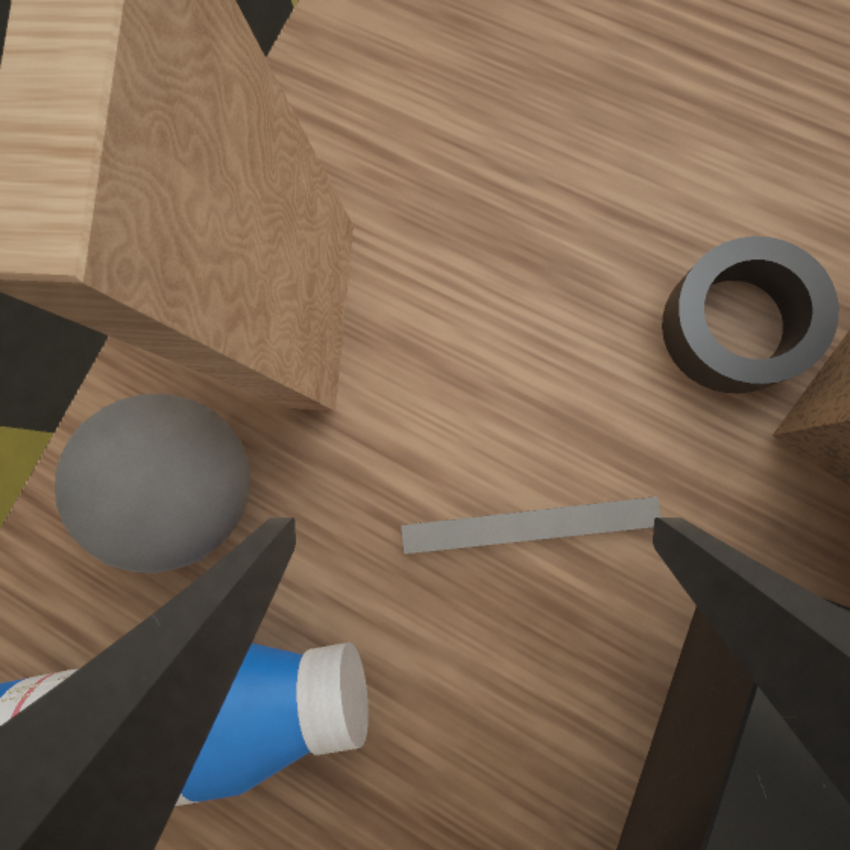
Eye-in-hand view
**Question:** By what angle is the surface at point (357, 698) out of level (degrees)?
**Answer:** 90

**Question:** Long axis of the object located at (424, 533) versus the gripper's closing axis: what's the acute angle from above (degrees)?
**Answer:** 7

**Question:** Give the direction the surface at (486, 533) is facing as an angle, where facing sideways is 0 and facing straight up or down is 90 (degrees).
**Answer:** 90

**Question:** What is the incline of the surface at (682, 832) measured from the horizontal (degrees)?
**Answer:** 90

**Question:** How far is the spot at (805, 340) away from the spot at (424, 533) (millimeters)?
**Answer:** 135

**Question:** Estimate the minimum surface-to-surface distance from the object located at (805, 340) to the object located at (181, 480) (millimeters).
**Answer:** 145

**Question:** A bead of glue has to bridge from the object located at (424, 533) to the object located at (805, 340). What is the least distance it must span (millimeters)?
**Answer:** 41

